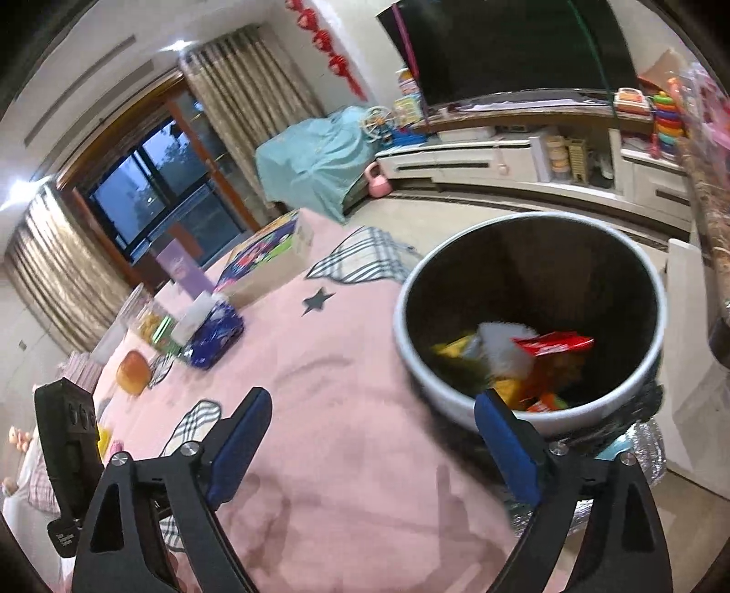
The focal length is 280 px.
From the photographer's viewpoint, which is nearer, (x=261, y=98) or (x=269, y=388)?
(x=269, y=388)

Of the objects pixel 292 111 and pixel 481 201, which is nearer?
pixel 481 201

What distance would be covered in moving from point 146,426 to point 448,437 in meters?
0.473

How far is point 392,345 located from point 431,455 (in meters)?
0.098

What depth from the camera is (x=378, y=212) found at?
176.7cm

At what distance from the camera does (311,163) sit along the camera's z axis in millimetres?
1759

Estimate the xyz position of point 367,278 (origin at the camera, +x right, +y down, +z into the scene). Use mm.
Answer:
(-4, -40, 319)

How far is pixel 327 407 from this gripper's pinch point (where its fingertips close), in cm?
10.3

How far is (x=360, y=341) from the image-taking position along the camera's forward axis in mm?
251

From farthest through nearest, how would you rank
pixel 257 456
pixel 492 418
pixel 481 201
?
pixel 481 201, pixel 257 456, pixel 492 418

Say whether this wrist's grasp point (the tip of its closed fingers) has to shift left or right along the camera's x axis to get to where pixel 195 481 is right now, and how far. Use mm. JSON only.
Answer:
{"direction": "left", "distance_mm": 49}

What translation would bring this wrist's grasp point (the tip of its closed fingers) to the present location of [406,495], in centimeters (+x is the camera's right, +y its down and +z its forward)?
(2.0, 7.1, 1.1)

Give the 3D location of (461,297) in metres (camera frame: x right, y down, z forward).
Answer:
(0.088, -0.016, 0.263)

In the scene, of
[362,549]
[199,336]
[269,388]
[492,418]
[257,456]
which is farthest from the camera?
[199,336]

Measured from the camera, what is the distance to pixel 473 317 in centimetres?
27.6

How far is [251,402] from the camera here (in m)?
0.095

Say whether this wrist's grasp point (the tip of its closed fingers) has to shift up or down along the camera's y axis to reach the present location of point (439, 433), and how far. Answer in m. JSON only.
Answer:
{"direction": "down", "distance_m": 0.038}

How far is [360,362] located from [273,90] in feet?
9.652

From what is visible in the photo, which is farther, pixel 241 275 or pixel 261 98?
pixel 261 98

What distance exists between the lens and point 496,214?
1.166 m

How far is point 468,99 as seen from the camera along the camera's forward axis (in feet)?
3.529

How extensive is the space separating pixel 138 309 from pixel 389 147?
5.914 ft

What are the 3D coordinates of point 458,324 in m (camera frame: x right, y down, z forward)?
(0.086, 0.010, 0.266)

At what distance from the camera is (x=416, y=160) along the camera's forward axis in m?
1.487

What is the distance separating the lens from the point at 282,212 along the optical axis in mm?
2493

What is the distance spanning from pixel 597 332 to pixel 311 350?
11.29 inches

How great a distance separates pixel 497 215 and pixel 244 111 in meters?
2.388
